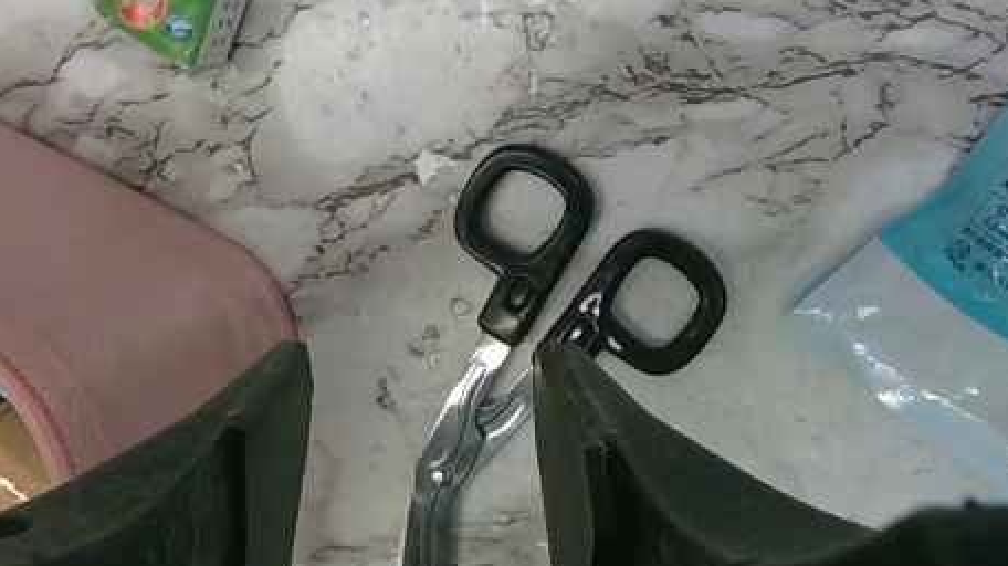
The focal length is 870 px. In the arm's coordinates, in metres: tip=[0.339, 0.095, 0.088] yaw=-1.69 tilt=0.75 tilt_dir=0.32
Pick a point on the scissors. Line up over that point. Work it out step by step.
Scissors: pixel (474, 427)
Spot straight below the gripper: (532, 268)
Offset right in the image ≈ -0.017 m
Offset up in the image ≈ -0.045 m
Image right, in the arm's axes = (cos(yaw), sin(yaw)) = (cos(-1.69), sin(-1.69)) = (-0.119, -0.993)
Image up, in the arm's axes = (-sin(yaw), cos(yaw)) = (0.993, -0.119)
Move = offset right × image right + offset up × image up = -0.017 × (-0.119, -0.993) + (-0.045) × (0.993, -0.119) = (-0.043, 0.022) m
New position = tip + move = (0.339, 0.095) + (-0.043, 0.022) = (0.296, 0.117) m
Distance to move = √((-0.043)² + 0.022²) = 0.048 m
Lined up before the move (within 0.02 m)? 0.048 ≥ 0.02, so no
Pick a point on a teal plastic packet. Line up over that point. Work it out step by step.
Teal plastic packet: pixel (1000, 312)
Spot straight below the gripper: (532, 268)
Offset right in the image ≈ 0.098 m
Offset up in the image ≈ 0.001 m
Image right, in the arm's axes = (cos(yaw), sin(yaw)) = (cos(-1.69), sin(-1.69)) = (-0.119, -0.993)
Image up, in the arm's axes = (-sin(yaw), cos(yaw)) = (0.993, -0.119)
Move = offset right × image right + offset up × image up = 0.098 × (-0.119, -0.993) + 0.001 × (0.993, -0.119) = (-0.011, -0.097) m
New position = tip + move = (0.339, 0.095) + (-0.011, -0.097) = (0.328, -0.002) m
Distance to move = √((-0.011)² + (-0.097)²) = 0.098 m
Lined up before the move (within 0.02 m)? 0.098 ≥ 0.02, so no
